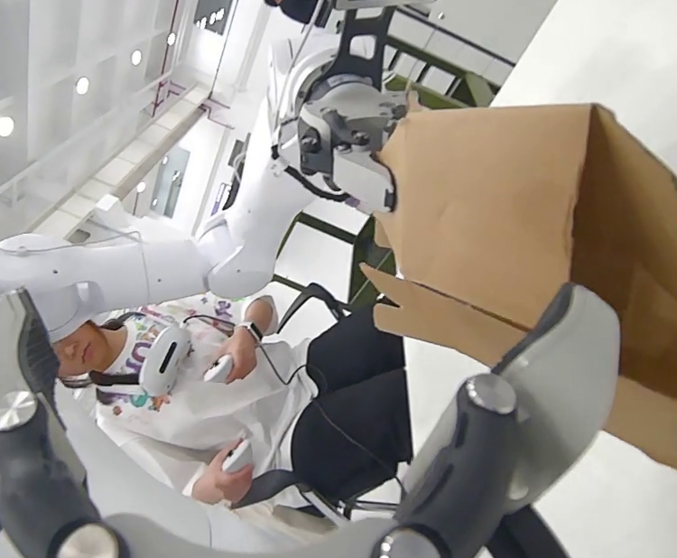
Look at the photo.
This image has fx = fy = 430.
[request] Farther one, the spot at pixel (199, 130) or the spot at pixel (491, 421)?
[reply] the spot at pixel (199, 130)
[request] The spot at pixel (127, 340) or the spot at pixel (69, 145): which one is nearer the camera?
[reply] the spot at pixel (127, 340)
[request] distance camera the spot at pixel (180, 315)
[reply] 100.0 cm
